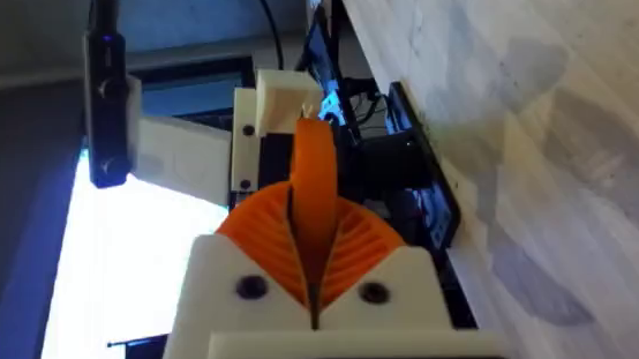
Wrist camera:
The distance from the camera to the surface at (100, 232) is 2.57m.
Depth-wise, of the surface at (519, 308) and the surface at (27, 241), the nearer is the surface at (519, 308).
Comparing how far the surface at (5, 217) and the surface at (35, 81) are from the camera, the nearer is the surface at (5, 217).
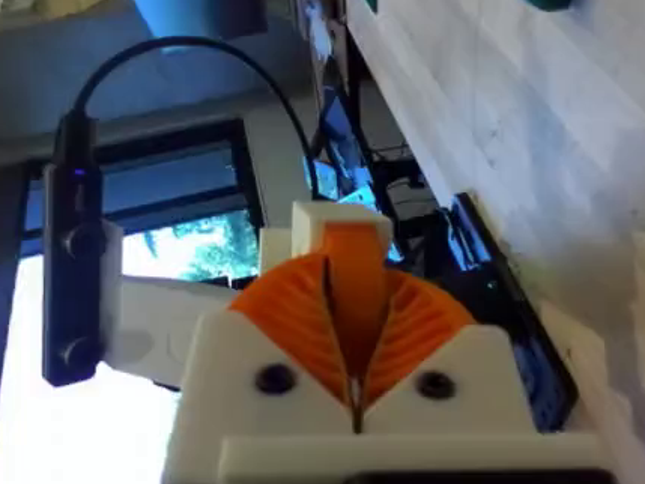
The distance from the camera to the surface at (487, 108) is 0.41m.
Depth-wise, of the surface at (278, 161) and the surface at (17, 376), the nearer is the surface at (17, 376).
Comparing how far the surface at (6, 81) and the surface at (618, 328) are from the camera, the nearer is the surface at (618, 328).
